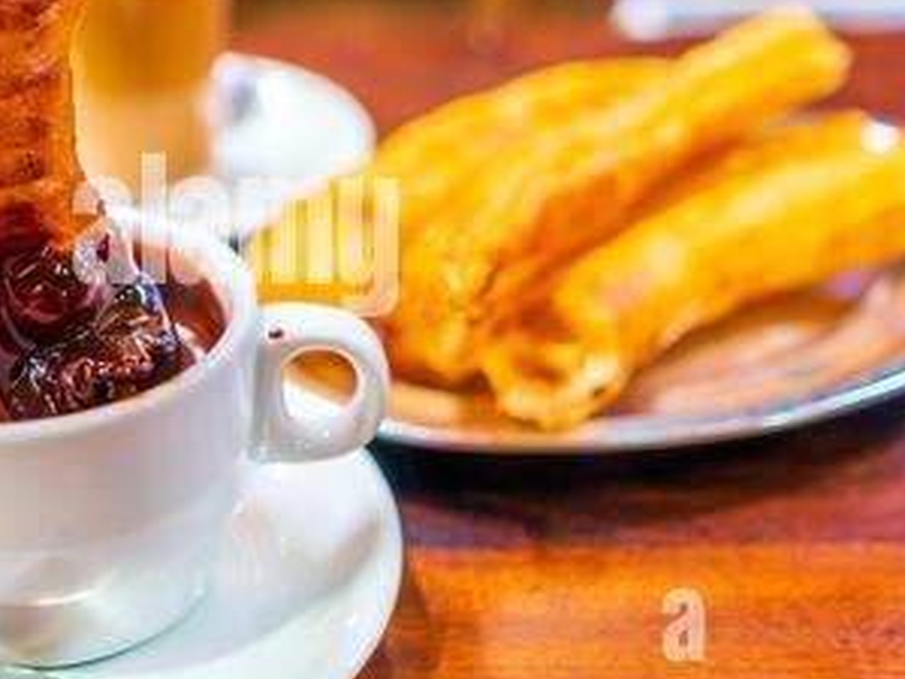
What is the range offset of the fried churro seen at <592, 185> behind the white saucer seen at <227, 644>? Use a full sentence. -> The camera's distance to the fried churro seen at <592, 185> is greater than its distance to the white saucer seen at <227, 644> by 3.6 inches.
What is the range offset of the point at <674, 137> behind the white ceramic cup seen at <70, 478>? Use a full sentence. -> The camera's distance to the point at <674, 137> is greater than its distance to the white ceramic cup seen at <70, 478> by 5.6 inches.
What is the range offset of the glass of coffee seen at <152, 10> behind the white cup handle seen at <273, 384>? Use a full sentence. -> The camera's distance to the glass of coffee seen at <152, 10> is greater than its distance to the white cup handle seen at <273, 384> by 7.6 inches.
In three-dimensional space, how far apart are the white cup handle seen at <273, 384> and the glass of coffee seen at <152, 10>? Use a full sentence. -> The segment joining the white cup handle seen at <273, 384> and the glass of coffee seen at <152, 10> has a length of 8.6 inches.
How far away from the viewer does the point at <336, 270> sit? Use a full sentence. -> The camera sees the point at <336, 270> at a depth of 20.5 inches.
Depth estimate for the point at <276, 481>, please. Use a full sentence. -> The camera's distance to the point at <276, 481> comes out to 18.8 inches.
Depth estimate for the point at <257, 526>, please. Use a full sentence. -> From the lens, the point at <257, 526> is about 18.4 inches away.
